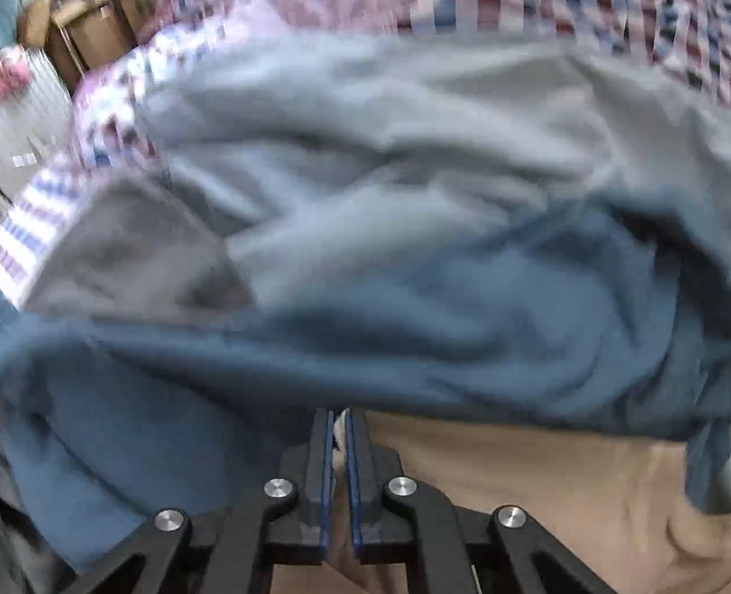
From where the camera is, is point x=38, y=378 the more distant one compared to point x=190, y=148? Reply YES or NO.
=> NO
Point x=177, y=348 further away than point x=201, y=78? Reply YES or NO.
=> NO
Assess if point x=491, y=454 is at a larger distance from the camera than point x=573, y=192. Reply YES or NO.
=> NO
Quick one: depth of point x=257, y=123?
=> 262 mm
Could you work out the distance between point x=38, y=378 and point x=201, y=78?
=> 279 mm
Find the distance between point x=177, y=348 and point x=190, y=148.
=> 213 mm
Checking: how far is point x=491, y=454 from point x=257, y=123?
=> 286 mm
